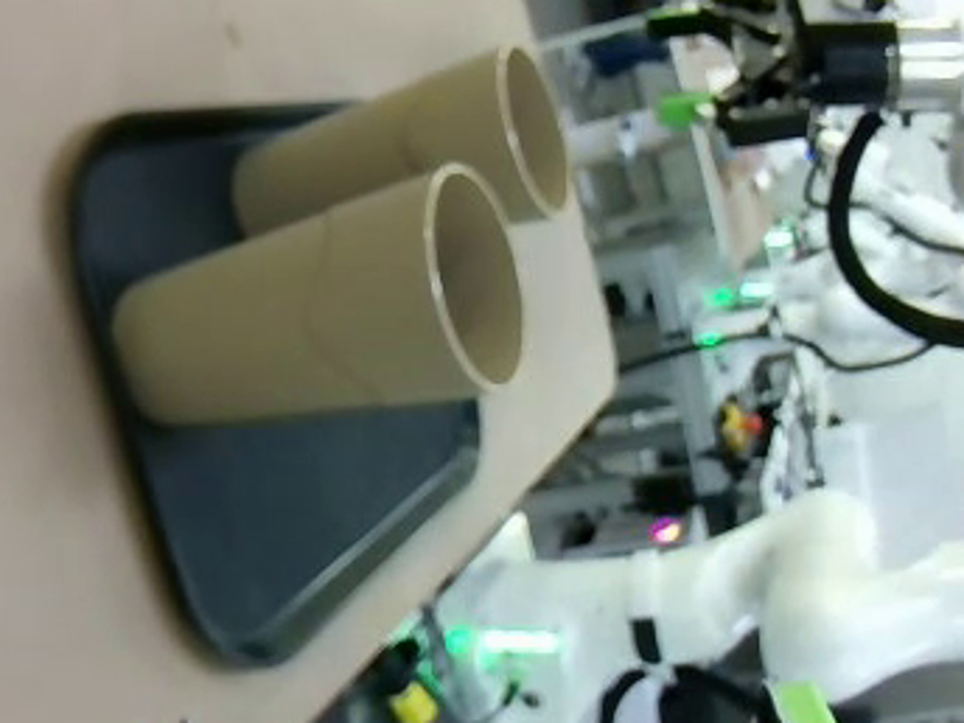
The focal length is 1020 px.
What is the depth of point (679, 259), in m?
2.39
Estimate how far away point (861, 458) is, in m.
2.38
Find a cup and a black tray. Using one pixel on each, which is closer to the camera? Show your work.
Cup: pixel (385, 298), depth ≈ 34.6 cm
Black tray: pixel (273, 514), depth ≈ 50.0 cm
Depths: 34.6 < 50.0
Closer to the camera: cup
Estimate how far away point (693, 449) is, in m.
2.27
